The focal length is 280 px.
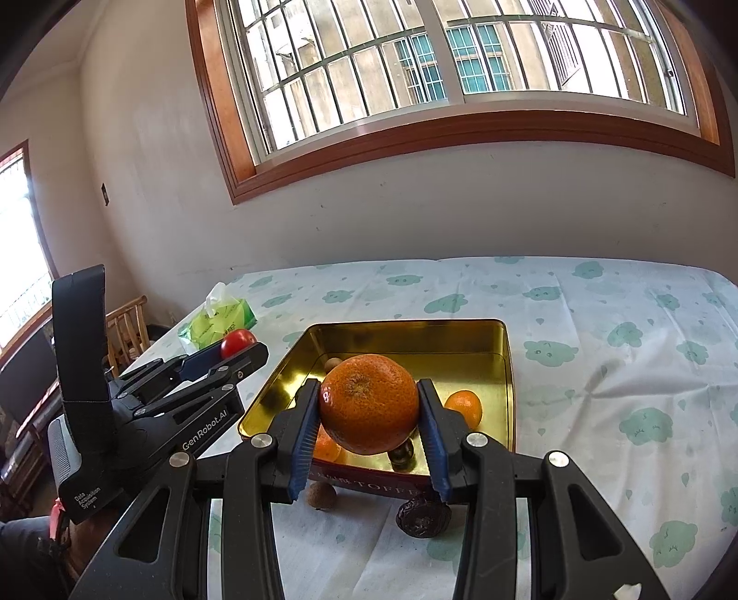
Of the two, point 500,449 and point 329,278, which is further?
point 329,278

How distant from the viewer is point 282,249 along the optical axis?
89.9 centimetres

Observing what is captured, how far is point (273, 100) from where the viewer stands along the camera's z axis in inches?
31.62

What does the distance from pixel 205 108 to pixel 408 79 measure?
70.3 cm

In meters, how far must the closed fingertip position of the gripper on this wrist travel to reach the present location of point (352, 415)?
0.036

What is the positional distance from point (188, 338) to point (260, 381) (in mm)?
186

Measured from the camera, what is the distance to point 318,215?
2.515ft

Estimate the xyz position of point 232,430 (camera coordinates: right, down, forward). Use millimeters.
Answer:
(-163, 140, 295)

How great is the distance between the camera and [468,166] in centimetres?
52.3

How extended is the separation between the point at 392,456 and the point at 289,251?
0.795m

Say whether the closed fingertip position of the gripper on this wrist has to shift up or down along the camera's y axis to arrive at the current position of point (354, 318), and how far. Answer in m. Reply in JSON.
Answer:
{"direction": "up", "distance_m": 0.030}

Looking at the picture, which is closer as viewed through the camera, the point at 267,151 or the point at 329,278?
the point at 329,278

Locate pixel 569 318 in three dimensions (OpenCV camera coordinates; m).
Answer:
(0.268, 0.006, 0.307)

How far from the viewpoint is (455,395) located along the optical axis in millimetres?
232

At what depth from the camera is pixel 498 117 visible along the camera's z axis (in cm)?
42.5

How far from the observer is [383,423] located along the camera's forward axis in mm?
93

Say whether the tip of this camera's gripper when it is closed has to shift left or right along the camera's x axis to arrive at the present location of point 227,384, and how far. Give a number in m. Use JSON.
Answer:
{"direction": "left", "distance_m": 0.080}

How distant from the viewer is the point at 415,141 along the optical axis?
53.5 centimetres

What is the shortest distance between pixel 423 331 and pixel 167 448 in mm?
272

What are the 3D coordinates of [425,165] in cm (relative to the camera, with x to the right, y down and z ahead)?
(13.0, -33.4, 56.5)

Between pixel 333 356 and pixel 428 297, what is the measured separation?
0.179m

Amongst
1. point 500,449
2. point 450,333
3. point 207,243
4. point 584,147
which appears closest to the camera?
point 500,449

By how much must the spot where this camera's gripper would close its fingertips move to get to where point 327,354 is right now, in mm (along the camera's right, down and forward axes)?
(-55, 18, 249)

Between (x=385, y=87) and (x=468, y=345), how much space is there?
2.651 ft

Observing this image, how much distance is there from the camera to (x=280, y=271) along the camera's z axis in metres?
0.726

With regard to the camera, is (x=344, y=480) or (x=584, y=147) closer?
(x=344, y=480)

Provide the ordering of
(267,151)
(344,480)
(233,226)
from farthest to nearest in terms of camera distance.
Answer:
(233,226) > (267,151) > (344,480)
